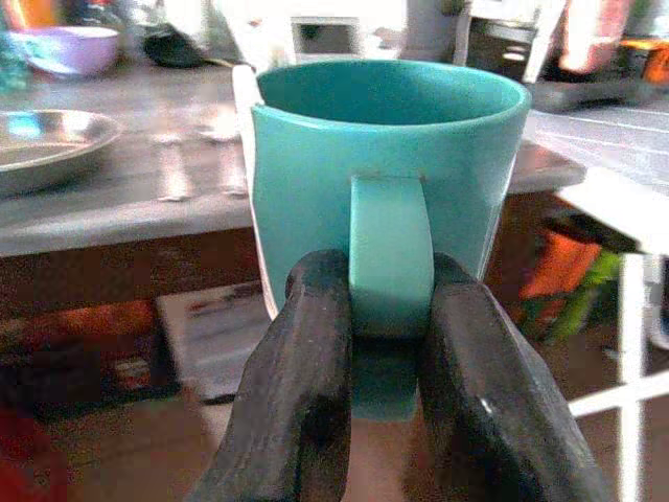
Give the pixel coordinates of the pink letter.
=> not in the image
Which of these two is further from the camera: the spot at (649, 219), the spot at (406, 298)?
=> the spot at (649, 219)
